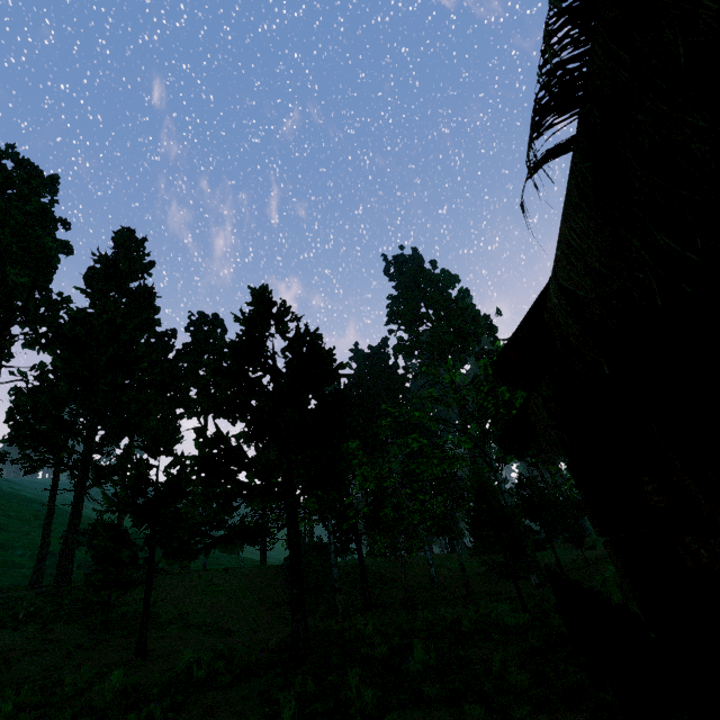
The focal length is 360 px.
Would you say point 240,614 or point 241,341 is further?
point 240,614

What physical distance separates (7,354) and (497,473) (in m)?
43.1

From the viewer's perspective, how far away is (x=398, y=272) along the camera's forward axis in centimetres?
6731

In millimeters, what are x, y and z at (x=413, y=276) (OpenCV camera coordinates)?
(9421, -14776, 63469)

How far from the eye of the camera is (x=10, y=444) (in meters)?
25.2

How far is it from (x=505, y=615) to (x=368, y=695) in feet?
15.1

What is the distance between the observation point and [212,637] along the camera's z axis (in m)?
17.2

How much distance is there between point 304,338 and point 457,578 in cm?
3673

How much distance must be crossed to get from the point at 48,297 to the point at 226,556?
53111 mm

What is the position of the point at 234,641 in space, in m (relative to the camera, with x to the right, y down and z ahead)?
(-5.22, 11.72, 14.98)

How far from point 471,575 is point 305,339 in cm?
2259

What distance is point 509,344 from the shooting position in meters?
2.34

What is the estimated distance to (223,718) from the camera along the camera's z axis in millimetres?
5043

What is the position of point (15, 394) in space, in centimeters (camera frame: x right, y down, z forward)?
(-2806, 279, 2930)

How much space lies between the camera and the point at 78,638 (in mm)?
15727

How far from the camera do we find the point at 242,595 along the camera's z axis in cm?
2258

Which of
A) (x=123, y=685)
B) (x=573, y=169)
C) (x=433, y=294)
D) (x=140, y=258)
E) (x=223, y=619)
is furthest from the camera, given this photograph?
(x=433, y=294)

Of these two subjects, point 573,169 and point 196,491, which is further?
point 196,491

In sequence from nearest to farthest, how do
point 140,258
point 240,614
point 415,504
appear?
point 240,614 → point 415,504 → point 140,258

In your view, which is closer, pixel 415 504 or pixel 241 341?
pixel 241 341

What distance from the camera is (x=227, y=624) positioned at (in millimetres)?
19234

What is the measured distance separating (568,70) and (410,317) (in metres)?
59.9

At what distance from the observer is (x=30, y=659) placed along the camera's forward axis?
13.4 metres
